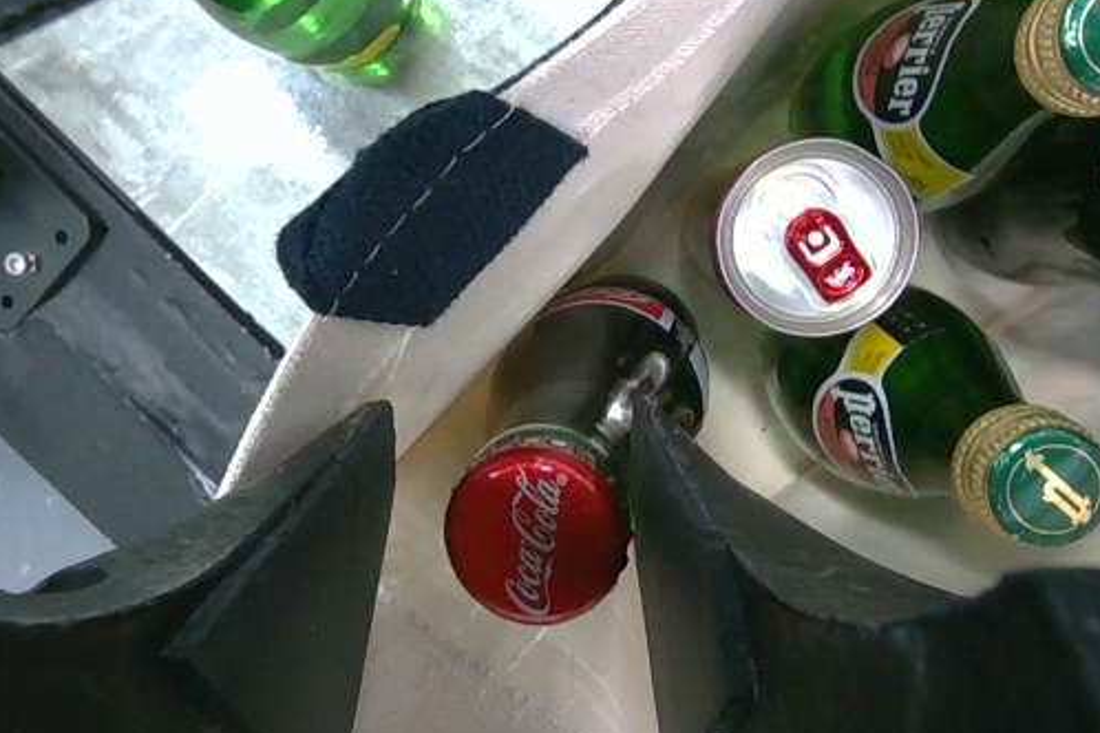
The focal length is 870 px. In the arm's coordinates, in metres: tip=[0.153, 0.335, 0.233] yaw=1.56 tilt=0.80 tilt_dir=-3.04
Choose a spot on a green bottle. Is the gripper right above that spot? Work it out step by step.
Green bottle: pixel (906, 405)
Where the gripper would land: (506, 424)
Offset right in the image ≈ 0.090 m
Offset up in the image ≈ -0.011 m (measured in the arm's xy plane; from this camera angle, the point appears above the landing spot)
Image right, in the arm's axes = (cos(yaw), sin(yaw)) = (cos(1.56), sin(1.56)) = (0.011, 1.000)
Image up, in the arm's axes = (-sin(yaw), cos(yaw)) = (-1.000, 0.011)
Move = offset right × image right + offset up × image up = 0.090 × (0.011, 1.000) + (-0.011) × (-1.000, 0.011) = (0.012, 0.090) m
New position = tip + move = (0.153, 0.335) + (0.012, 0.090) = (0.165, 0.425) m
Length of the move = √(0.012² + 0.090²) = 0.091 m
Lined up (within 0.02 m)? 0.091 ≥ 0.02, so no
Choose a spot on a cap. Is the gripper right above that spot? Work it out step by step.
Cap: pixel (1034, 477)
Where the gripper would land: (506, 424)
Offset right in the image ≈ 0.101 m
Offset up in the image ≈ -0.017 m
Image right, in the arm's axes = (cos(yaw), sin(yaw)) = (cos(1.56), sin(1.56)) = (0.011, 1.000)
Image up, in the arm's axes = (-sin(yaw), cos(yaw)) = (-1.000, 0.011)
Move = offset right × image right + offset up × image up = 0.101 × (0.011, 1.000) + (-0.017) × (-1.000, 0.011) = (0.018, 0.101) m
New position = tip + move = (0.153, 0.335) + (0.018, 0.101) = (0.171, 0.436) m
Length of the move = √(0.018² + 0.101²) = 0.103 m
Lined up (within 0.02 m)? 0.103 ≥ 0.02, so no
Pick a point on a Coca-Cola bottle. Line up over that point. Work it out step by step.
Coca-Cola bottle: pixel (537, 515)
Where the gripper would land: (506, 424)
Offset right in the image ≈ 0.007 m
Offset up in the image ≈ -0.012 m
Image right, in the arm's axes = (cos(yaw), sin(yaw)) = (cos(1.56), sin(1.56)) = (0.011, 1.000)
Image up, in the arm's axes = (-sin(yaw), cos(yaw)) = (-1.000, 0.011)
Move = offset right × image right + offset up × image up = 0.007 × (0.011, 1.000) + (-0.012) × (-1.000, 0.011) = (0.012, 0.007) m
New position = tip + move = (0.153, 0.335) + (0.012, 0.007) = (0.165, 0.342) m
Length of the move = √(0.012² + 0.007²) = 0.014 m
Lined up before the move (within 0.02 m)? 0.014 < 0.02, so yes
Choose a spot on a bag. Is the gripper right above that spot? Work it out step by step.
Bag: pixel (701, 58)
Where the gripper would land: (506, 424)
Offset right in the image ≈ 0.031 m
Offset up in the image ≈ 0.057 m
Image right, in the arm's axes = (cos(yaw), sin(yaw)) = (cos(1.56), sin(1.56)) = (0.011, 1.000)
Image up, in the arm's axes = (-sin(yaw), cos(yaw)) = (-1.000, 0.011)
Move = offset right × image right + offset up × image up = 0.031 × (0.011, 1.000) + 0.057 × (-1.000, 0.011) = (-0.057, 0.032) m
New position = tip + move = (0.153, 0.335) + (-0.057, 0.032) = (0.096, 0.367) m
Length of the move = √((-0.057)² + 0.032²) = 0.065 m
Lined up (within 0.02 m)? 0.065 ≥ 0.02, so no
